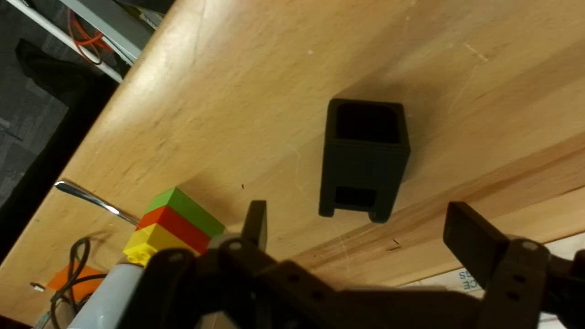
Q1. The black hollow block width?
A1. approximately 4.3 centimetres

Q2. what is distance of the black hollow block to the camera
A2. approximately 17.3 centimetres

Q3. The black hollow block: how long?
A3. approximately 6.5 centimetres

